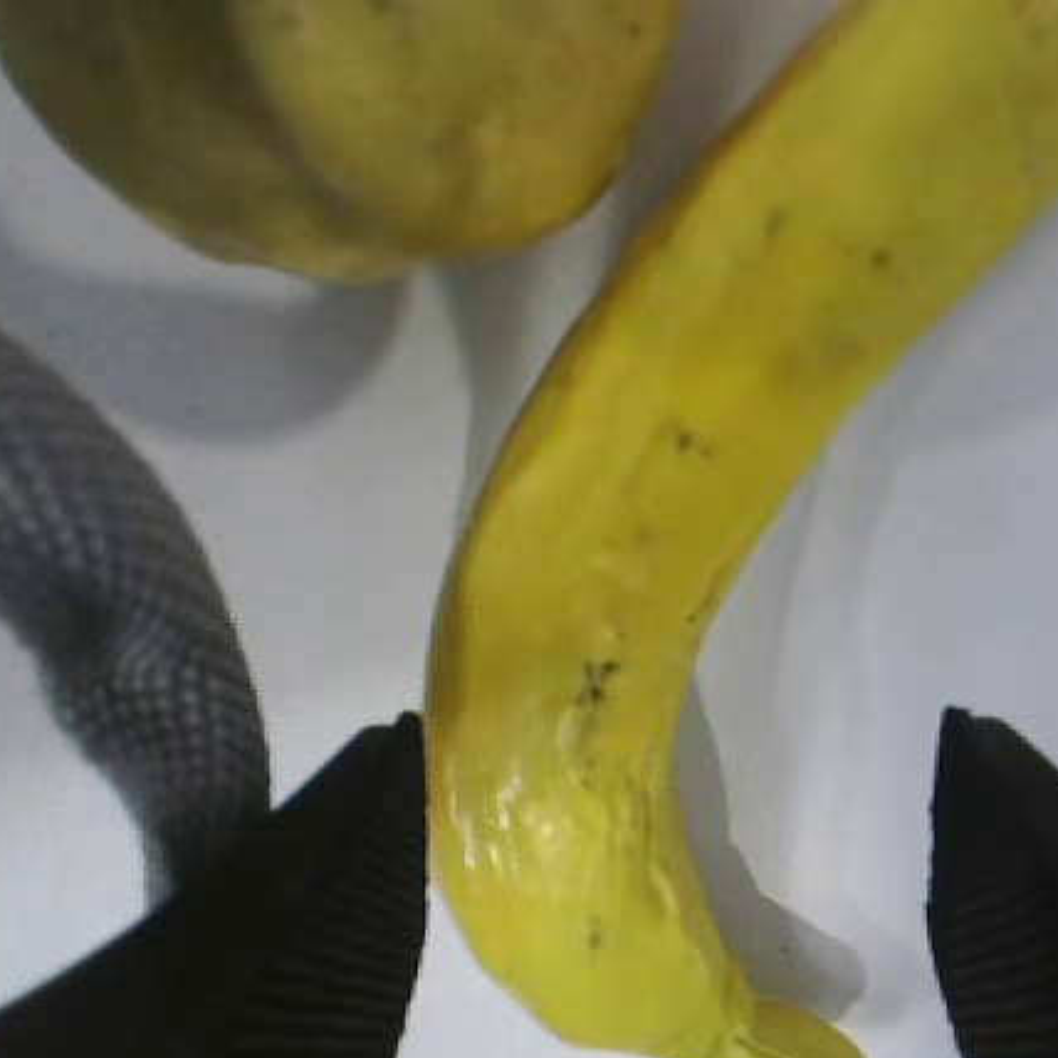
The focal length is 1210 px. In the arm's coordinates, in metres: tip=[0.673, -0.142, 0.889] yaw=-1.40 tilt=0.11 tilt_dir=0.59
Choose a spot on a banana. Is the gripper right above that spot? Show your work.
Banana: pixel (634, 671)
Where the gripper would land: (681, 665)
Gap right in the image ≈ -0.006 m
Gap up in the image ≈ -0.001 m
Image right, in the arm's axes = (cos(yaw), sin(yaw)) = (cos(-1.40), sin(-1.40)) = (0.170, -0.985)
Image up, in the arm's axes = (-sin(yaw), cos(yaw)) = (0.985, 0.170)
Move = gap right · image right + gap up · image up = -0.006 · (0.170, -0.985) + (-0.001) · (0.985, 0.170) = (-0.002, 0.006) m
Goal = tip + move = (0.673, -0.142) + (-0.002, 0.006) = (0.671, -0.136) m
Distance to move = √((-0.002)² + 0.006²) = 0.006 m
Lined up (within 0.02 m)? 0.006 < 0.02, so yes
